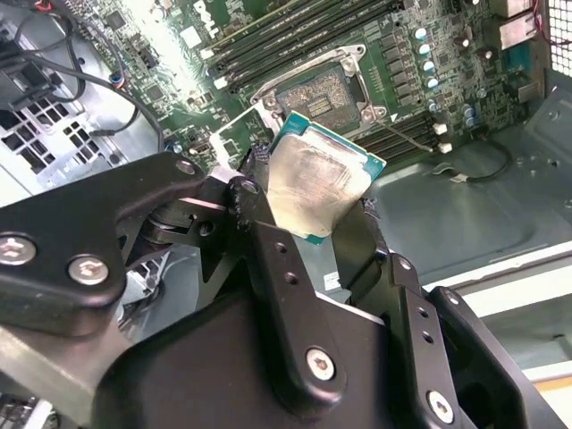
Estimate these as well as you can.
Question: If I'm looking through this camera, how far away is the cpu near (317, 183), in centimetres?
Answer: 14.5

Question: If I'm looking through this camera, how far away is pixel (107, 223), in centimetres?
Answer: 7.2

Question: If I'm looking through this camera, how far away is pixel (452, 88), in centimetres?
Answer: 29.5

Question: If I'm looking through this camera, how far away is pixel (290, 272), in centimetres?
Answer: 8.2

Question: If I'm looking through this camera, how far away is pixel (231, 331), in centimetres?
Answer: 6.7

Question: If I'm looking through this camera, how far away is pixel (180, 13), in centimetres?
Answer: 26.6

